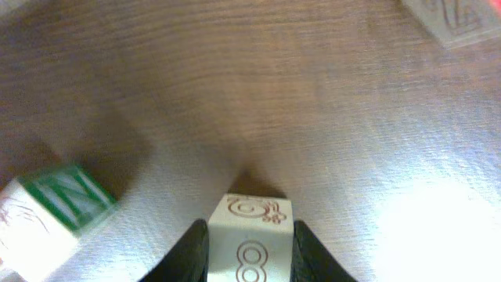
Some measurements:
Q: Cutting away the image from the top down, is the pale wooden cube at 462,22 gone before the block at 251,222?
A: Yes
Q: A lid slides in horizontally and hides the block at 251,222 only after hiding the pale wooden cube at 462,22. From which side of the image does it enter: left or right?
A: Right
Q: To grab the block at 251,222 from the side while staying clear of the pale wooden cube at 462,22, approach from its left or right side, camera's view?
A: Left
Q: Going from the top of the image toward the bottom, which do you get to later: the pale wooden cube at 462,22 or the block at 251,222?
A: The block
